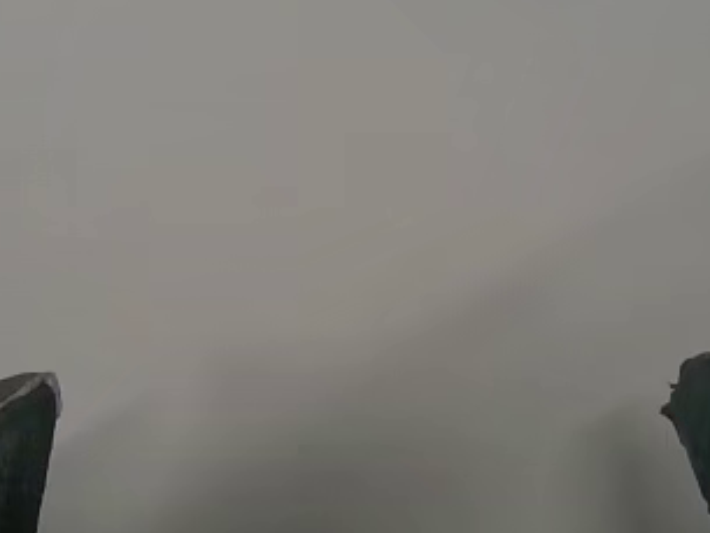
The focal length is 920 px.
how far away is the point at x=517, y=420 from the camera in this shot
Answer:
0.124 m from the camera.
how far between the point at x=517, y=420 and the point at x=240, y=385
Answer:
Best guess: 0.039 m.
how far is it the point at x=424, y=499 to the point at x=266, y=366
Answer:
approx 0.030 m
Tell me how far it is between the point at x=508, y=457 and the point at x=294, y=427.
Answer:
Best guess: 0.029 m.
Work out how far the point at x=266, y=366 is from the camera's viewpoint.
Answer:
About 0.131 m.
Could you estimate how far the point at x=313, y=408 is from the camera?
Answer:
Maybe 0.128 m.
